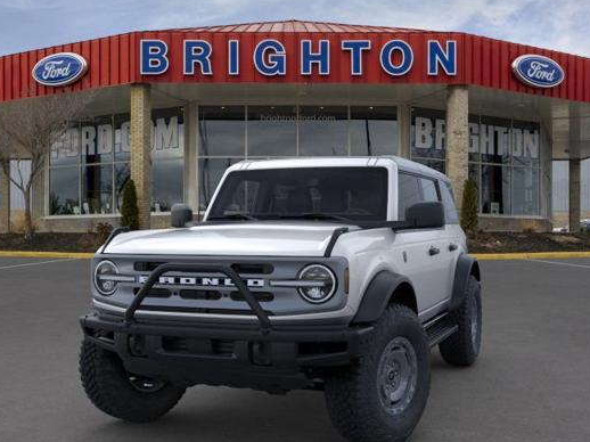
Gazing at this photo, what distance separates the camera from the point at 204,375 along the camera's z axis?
11.3 ft

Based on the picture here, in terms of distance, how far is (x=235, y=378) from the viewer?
133 inches

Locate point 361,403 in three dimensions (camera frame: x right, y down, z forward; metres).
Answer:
(0.35, 0.97, 3.41)

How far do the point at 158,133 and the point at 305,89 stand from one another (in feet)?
21.4

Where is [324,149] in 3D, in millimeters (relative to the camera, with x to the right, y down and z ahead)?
(1072, -2626, 23816)

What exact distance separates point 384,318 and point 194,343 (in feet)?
3.50

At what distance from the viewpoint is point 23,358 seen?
20.1 feet

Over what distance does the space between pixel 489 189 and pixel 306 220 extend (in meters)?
22.8

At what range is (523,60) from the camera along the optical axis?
69.8 ft

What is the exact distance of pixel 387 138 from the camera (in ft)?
79.9

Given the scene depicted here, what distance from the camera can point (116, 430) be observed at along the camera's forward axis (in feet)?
13.5

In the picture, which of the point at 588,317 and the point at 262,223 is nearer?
the point at 262,223

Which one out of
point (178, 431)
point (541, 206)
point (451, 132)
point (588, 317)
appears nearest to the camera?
point (178, 431)

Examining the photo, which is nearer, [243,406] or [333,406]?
[333,406]

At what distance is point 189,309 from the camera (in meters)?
3.51

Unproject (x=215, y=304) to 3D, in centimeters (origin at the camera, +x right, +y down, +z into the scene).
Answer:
(-43, 45, 346)

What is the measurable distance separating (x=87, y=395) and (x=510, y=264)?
13497 mm

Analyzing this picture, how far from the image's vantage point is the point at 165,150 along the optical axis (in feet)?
81.1

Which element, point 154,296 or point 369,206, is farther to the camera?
point 369,206

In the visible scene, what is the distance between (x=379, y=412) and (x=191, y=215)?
7.86ft

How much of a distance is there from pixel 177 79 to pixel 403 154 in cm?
894

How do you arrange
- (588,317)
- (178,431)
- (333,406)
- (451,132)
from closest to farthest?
(333,406)
(178,431)
(588,317)
(451,132)

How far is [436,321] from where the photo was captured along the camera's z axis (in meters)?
5.18
